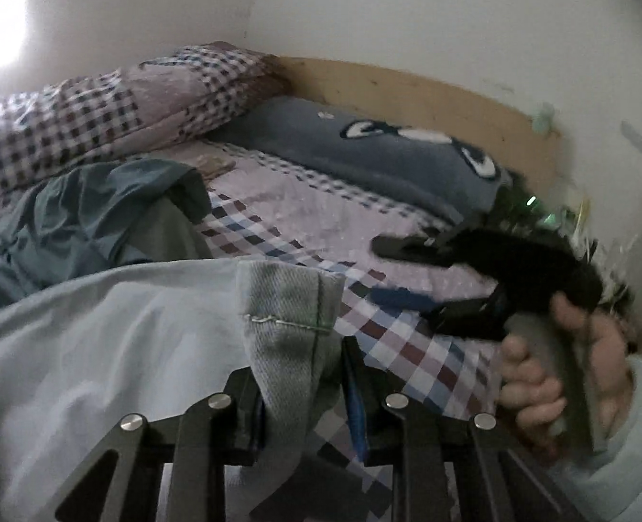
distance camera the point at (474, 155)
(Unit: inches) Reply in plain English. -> From the lens, the point at (474, 155) is about 25.1 inches away.
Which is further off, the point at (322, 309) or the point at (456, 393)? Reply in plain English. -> Of the two, the point at (322, 309) and the point at (456, 393), the farther is the point at (456, 393).
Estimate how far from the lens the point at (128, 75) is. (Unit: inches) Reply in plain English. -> The point at (128, 75) is at a depth of 24.1 inches.
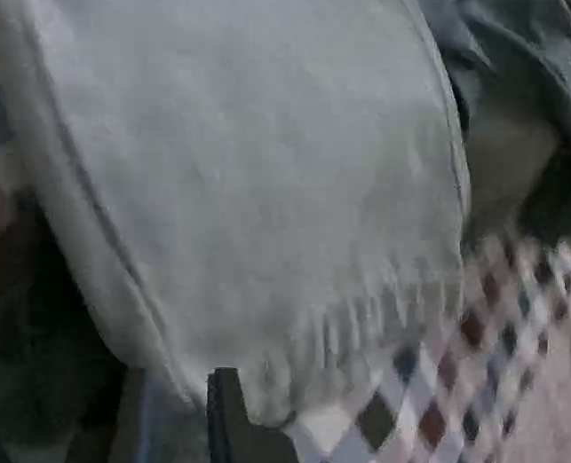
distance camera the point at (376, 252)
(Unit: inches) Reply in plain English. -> From the lens, the point at (376, 252) is about 9.9 inches away.
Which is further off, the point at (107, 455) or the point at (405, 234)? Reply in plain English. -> Of the two, the point at (107, 455) and the point at (405, 234), the farther is the point at (405, 234).
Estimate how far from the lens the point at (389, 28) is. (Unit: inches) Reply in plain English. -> The point at (389, 28) is at a depth of 11.5 inches.
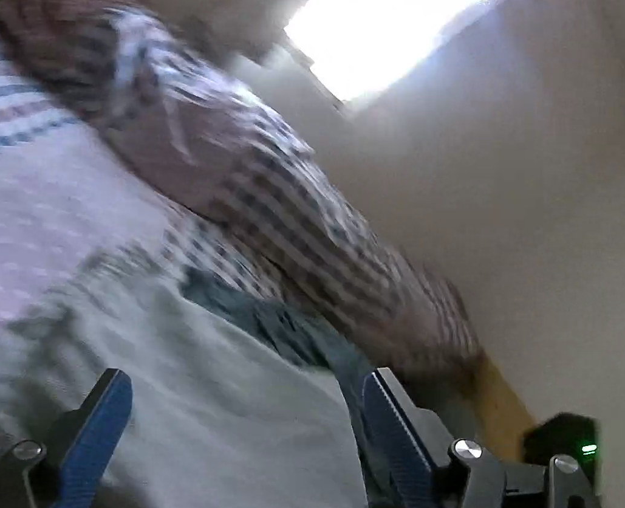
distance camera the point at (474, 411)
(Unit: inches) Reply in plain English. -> From the lens, the point at (474, 411) is about 54.1 inches away.
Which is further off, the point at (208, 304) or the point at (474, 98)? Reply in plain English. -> Of the two, the point at (208, 304) and the point at (474, 98), the farther is the point at (474, 98).
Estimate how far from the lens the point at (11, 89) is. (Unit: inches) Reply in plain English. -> The point at (11, 89) is at a depth of 14.9 inches.
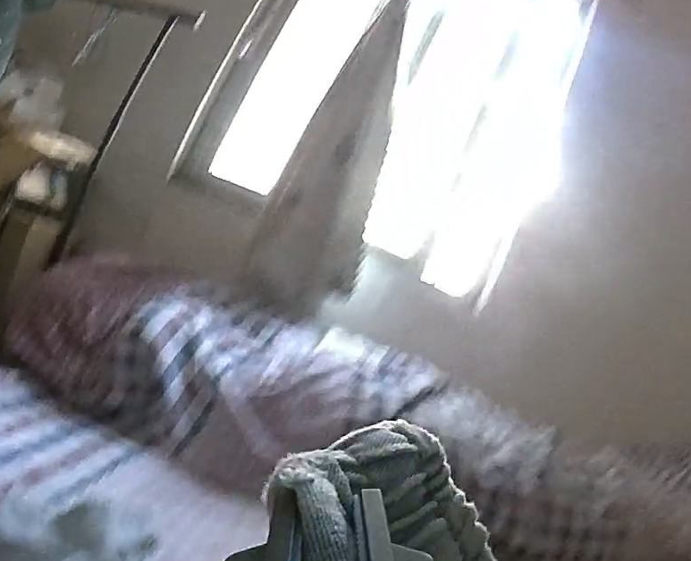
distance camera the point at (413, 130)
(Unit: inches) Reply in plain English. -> From the lens, the point at (413, 130) is about 63.0 inches away.
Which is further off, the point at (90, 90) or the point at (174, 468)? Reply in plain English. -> Of the two, the point at (90, 90) and the point at (174, 468), the farther is the point at (90, 90).
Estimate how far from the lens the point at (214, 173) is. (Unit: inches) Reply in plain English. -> The point at (214, 173) is at a depth of 62.3 inches.
